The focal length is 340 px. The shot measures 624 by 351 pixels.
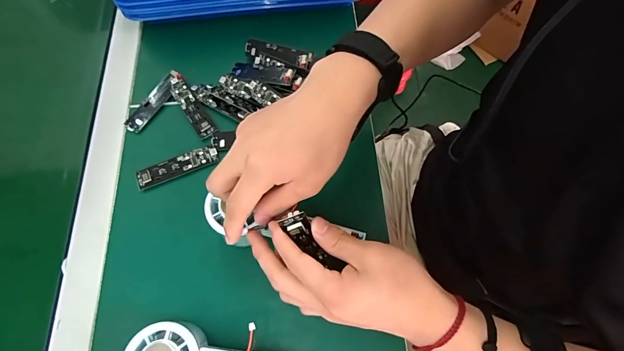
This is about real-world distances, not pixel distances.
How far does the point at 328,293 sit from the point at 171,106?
0.309 metres

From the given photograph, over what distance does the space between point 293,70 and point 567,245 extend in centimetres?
31.4

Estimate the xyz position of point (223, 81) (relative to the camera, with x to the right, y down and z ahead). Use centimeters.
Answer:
(-10.9, -11.6, 42.5)

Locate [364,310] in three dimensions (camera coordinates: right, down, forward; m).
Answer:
(0.039, 0.100, 0.255)

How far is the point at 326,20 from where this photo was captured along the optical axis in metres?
0.488

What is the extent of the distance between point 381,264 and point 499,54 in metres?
0.498

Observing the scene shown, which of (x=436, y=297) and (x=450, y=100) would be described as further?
(x=450, y=100)

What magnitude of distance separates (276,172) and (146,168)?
210 millimetres

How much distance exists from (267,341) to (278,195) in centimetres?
15.0

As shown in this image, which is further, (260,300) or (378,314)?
(260,300)

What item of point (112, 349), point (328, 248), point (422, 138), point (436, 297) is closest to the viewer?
point (436, 297)

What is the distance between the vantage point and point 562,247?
0.889 ft

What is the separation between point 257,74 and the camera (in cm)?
42.5

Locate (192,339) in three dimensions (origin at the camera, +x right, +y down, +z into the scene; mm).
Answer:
(-99, 136, 284)

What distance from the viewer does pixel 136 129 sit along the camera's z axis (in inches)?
16.31

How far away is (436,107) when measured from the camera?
0.691 m

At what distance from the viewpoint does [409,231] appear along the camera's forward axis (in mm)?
522

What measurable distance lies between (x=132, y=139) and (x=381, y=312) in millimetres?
340

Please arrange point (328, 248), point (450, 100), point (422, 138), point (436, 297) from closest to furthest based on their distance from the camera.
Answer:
point (436, 297) < point (328, 248) < point (422, 138) < point (450, 100)

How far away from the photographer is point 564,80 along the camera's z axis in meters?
0.211

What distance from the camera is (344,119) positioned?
0.898ft

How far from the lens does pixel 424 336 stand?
0.261 m

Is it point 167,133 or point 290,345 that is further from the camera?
point 167,133
